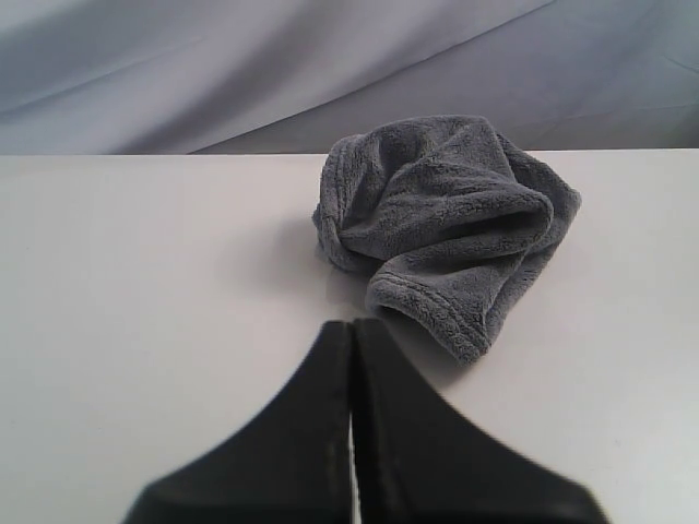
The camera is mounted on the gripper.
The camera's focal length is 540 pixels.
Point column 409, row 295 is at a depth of 0.357 metres.
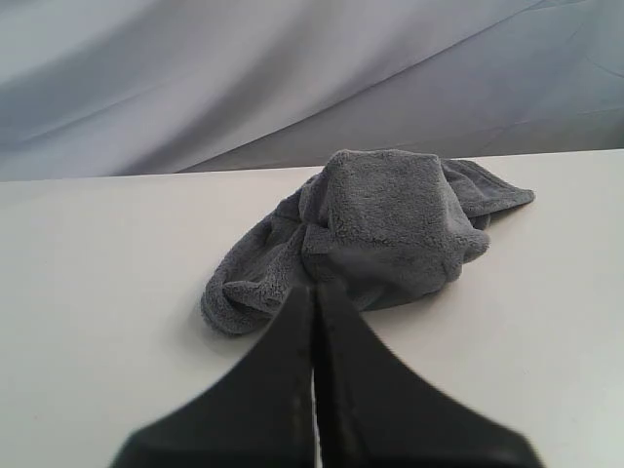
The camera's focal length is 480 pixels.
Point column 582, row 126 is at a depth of 1.179 metres.
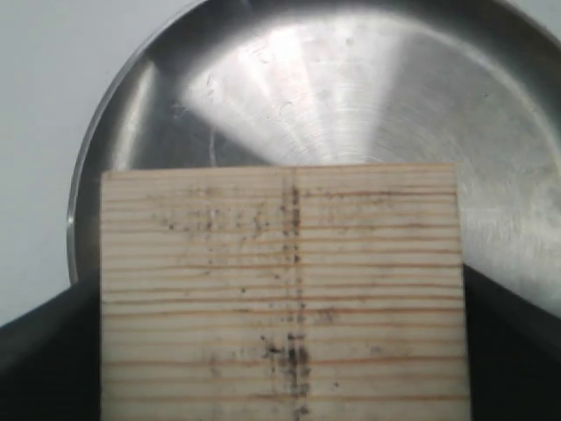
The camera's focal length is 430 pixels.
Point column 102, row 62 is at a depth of 0.225 metres.
